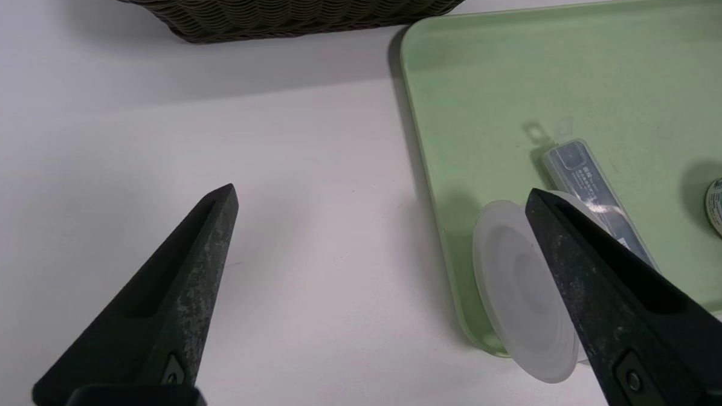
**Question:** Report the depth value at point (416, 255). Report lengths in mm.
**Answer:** 284 millimetres

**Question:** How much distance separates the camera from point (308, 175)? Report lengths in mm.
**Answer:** 290 millimetres

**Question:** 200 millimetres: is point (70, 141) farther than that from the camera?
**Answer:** Yes

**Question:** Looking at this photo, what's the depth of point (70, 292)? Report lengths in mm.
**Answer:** 252 millimetres

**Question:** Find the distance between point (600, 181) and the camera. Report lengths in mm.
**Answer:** 298 millimetres

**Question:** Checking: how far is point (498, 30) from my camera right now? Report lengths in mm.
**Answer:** 340 millimetres

